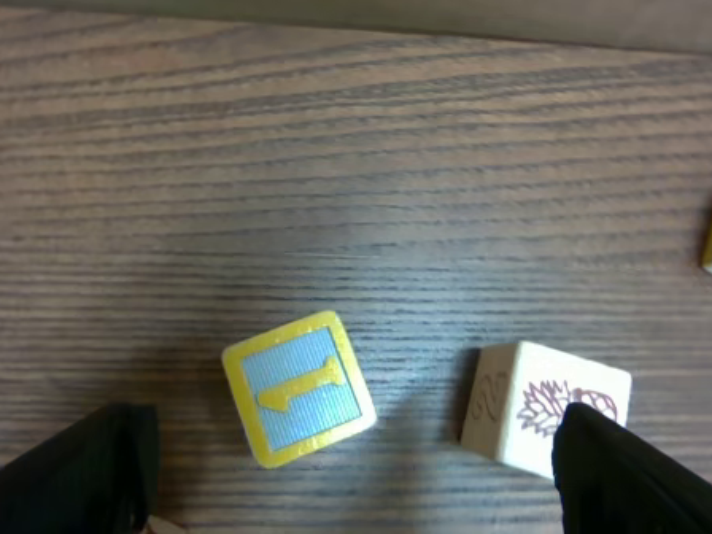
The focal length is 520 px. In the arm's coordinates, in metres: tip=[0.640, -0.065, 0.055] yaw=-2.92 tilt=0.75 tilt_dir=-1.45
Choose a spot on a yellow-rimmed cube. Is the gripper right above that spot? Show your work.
Yellow-rimmed cube: pixel (305, 406)
Where the gripper would land: (321, 425)
Error right in the picture ≈ -0.004 m
Error up in the picture ≈ 0.005 m
Picture right, in the arm's axes = (cos(yaw), sin(yaw)) = (cos(-2.92), sin(-2.92)) = (-0.976, -0.220)
Picture up, in the arm's axes = (-sin(yaw), cos(yaw)) = (0.220, -0.976)
Move = error right × picture right + error up × picture up = -0.004 × (-0.976, -0.220) + 0.005 × (0.220, -0.976) = (0.005, -0.004) m
Goal = tip + move = (0.640, -0.065) + (0.005, -0.004) = (0.645, -0.069) m
Distance to move = √(0.005² + (-0.004)²) = 0.006 m
Lined up (within 0.02 m)? 0.006 < 0.02, so yes
